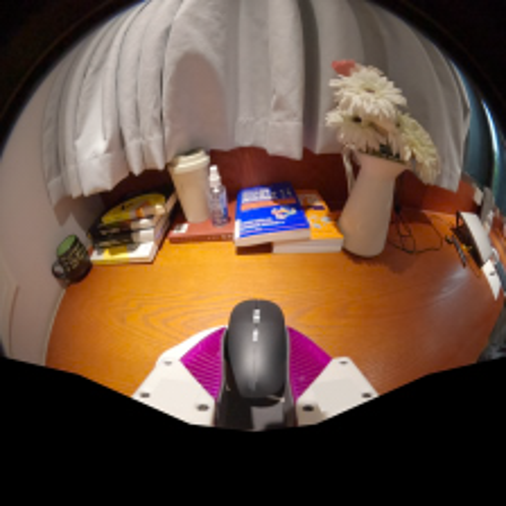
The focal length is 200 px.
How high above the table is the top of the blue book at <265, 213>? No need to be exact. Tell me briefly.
It reaches 6 centimetres.
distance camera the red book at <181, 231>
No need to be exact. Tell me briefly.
About 44 centimetres from the camera.
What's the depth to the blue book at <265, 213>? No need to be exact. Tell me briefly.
I'd say 42 centimetres.
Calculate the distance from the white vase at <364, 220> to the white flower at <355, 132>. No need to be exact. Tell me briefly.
My estimate is 18 centimetres.
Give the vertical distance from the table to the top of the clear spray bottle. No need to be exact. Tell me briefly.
It reaches 15 centimetres.
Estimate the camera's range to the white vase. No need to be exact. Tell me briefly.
Roughly 34 centimetres from the viewpoint.
